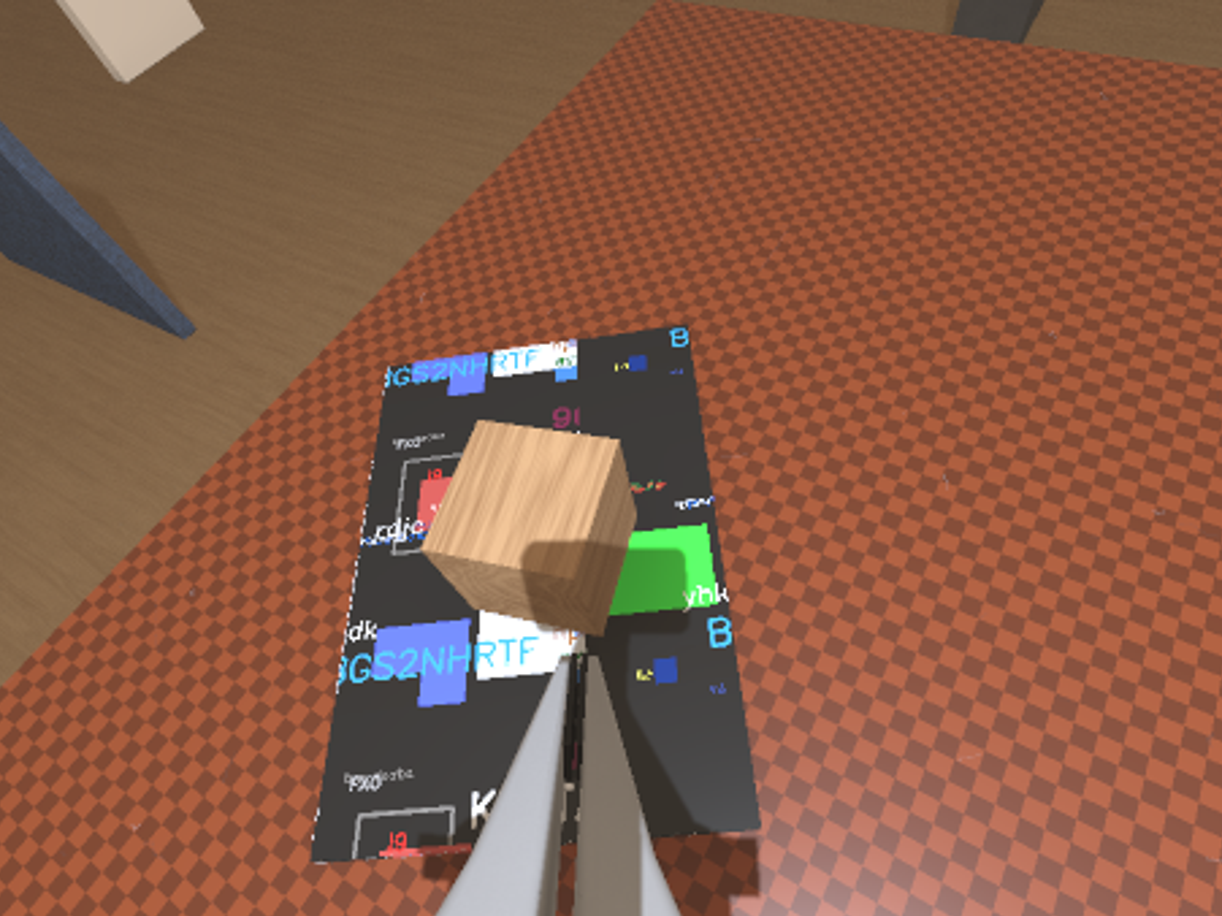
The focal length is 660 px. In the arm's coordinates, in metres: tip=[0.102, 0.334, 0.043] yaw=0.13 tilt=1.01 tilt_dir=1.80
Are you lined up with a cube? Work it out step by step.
Cube: pixel (535, 524)
Where the gripper would land, going straight down: (630, 745)
Offset right in the image ≈ -0.027 m
Offset up in the image ≈ 0.067 m
Image right, in the arm's axes = (cos(yaw), sin(yaw)) = (cos(0.13), sin(0.13)) = (0.992, 0.130)
Image up, in the arm's axes = (-sin(yaw), cos(yaw)) = (-0.130, 0.992)
Move = offset right * image right + offset up * image up = -0.027 * (0.992, 0.130) + 0.067 * (-0.130, 0.992) = (-0.035, 0.063) m
New position = tip + move = (0.102, 0.334) + (-0.035, 0.063) = (0.067, 0.397) m
Distance to move = sqrt((-0.035)^2 + 0.063^2) = 0.072 m
Lined up (within 0.02 m)? 0.072 >= 0.02, so no
